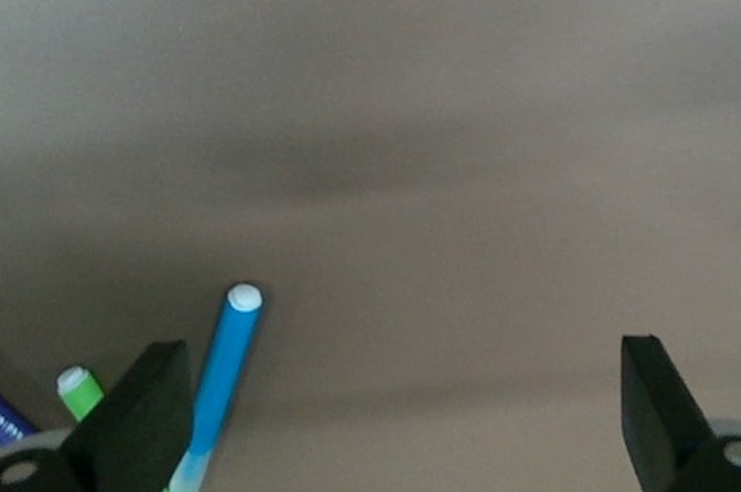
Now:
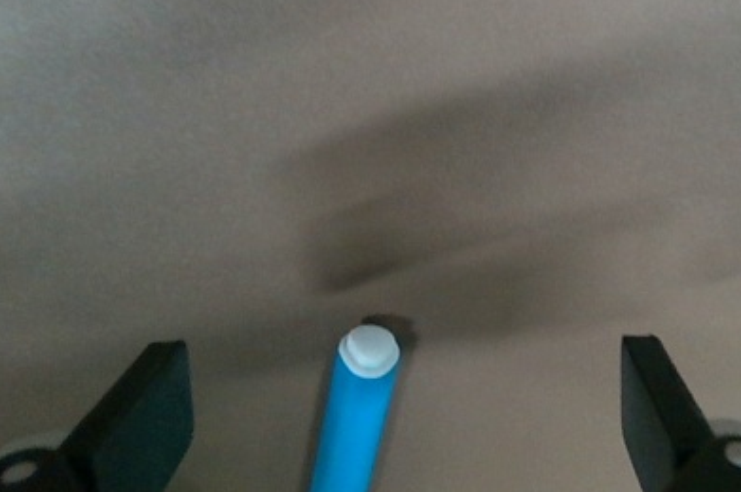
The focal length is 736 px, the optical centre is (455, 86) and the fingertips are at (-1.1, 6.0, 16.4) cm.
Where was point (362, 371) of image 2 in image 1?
[239, 307]
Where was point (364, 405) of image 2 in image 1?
[238, 326]
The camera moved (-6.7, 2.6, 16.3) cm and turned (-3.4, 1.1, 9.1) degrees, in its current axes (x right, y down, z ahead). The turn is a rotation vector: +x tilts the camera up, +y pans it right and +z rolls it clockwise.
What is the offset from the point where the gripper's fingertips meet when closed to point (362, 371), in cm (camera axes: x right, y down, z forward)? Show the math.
Same point in image 1: (239, 307)
Lens distortion: small
Corrected for the turn = (239, 307) rotated by (3.4, -1.1, -9.1) degrees = (261, 293)
Disparity in x = 261 − 362 = -101 px
Pixels from centre = 261 − 455 = -194 px
Depth = (focal length × move right − pixels from centre × move ahead) / disparity = (736 × (-6.7) − (-194) × 16.3) / (-101) = (-4931.2 − (-3162.2)) / (-101) = -1769 / (-101) = 17.5 cm
Right of the camera = (x − centre x) × depth / focal length = (362 − 455) × 17.5 / 736 = -2.2 cm
Down from the camera = (y − centre y) × depth / focal length = (371 − 86) × 17.5 / 736 = 6.8 cm
Offset = (right, down, depth) − fingertips = (-2.2, 6.8, 17.5) − (-1.1, 6.0, 16.4) = (-1.1, 0.8, 1.1) cm
Between the fingers? maybe
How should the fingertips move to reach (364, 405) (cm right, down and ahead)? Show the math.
Same point in image 1: (238, 326)
Lens distortion: small
Corrected for the turn = (238, 326) rotated by (3.4, -1.1, -9.1) degrees = (264, 312)
Disparity in x = 264 − 364 = -100 px
Pixels from centre = 264 − 455 = -191 px
Depth = (focal length × move right − pixels from centre × move ahead) / disparity = (736 × (-6.7) − (-191) × 16.3) / (-100) = (-4931.2 − (-3113.3)) / (-100) = -1817.9 / (-100) = 18.2 cm
Right of the camera = (x − centre x) × depth / focal length = (364 − 455) × 18.2 / 736 = -2.3 cm
Down from the camera = (y − centre y) × depth / focal length = (405 − 86) × 18.2 / 736 = 7.9 cm
Offset = (right, down, depth) − fingertips = (-2.3, 7.9, 18.2) − (-1.1, 6.0, 16.4) = (-1.2, 1.9, 1.8) cm
Between the fingers? no
